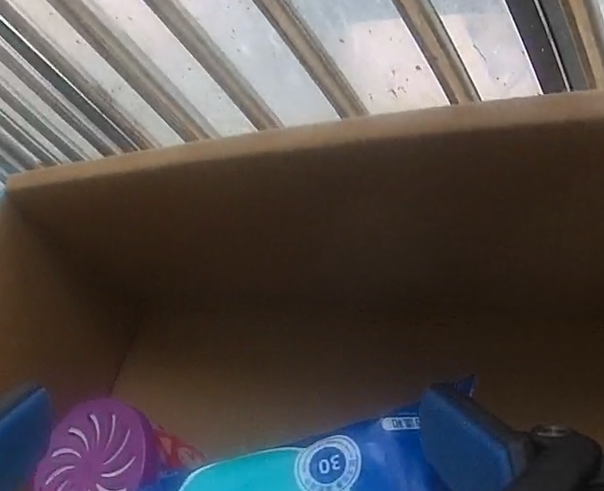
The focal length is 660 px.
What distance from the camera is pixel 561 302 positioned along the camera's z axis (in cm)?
23.4

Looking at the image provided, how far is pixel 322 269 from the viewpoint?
27.6cm

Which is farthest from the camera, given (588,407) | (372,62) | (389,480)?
(372,62)

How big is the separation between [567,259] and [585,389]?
0.06m

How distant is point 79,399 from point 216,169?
0.635 feet

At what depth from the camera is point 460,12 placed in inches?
20.09

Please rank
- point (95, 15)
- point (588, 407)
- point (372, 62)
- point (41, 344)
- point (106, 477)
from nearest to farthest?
point (588, 407)
point (106, 477)
point (41, 344)
point (372, 62)
point (95, 15)

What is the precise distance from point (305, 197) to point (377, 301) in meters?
0.08

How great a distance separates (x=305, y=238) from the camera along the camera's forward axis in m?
0.26

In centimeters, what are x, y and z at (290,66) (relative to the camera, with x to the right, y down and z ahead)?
(-0.9, -17.7, 63.9)

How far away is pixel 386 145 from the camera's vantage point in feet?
0.64

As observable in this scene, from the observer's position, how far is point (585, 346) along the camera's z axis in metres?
0.24

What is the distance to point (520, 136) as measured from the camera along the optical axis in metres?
0.17

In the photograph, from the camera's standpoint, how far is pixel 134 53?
0.74 meters

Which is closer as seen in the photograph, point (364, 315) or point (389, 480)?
point (389, 480)

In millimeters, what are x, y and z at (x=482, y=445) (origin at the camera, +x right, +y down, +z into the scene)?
(32, 34, 109)

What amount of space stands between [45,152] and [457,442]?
1.24 m

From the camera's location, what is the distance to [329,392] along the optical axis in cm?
29.4

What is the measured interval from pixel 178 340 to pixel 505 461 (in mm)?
284

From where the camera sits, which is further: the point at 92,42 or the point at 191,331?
the point at 92,42

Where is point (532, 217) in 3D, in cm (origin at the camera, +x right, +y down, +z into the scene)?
(7.2, -0.9, 19.8)

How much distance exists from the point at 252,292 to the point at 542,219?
16.2cm

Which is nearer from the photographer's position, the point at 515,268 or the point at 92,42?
the point at 515,268
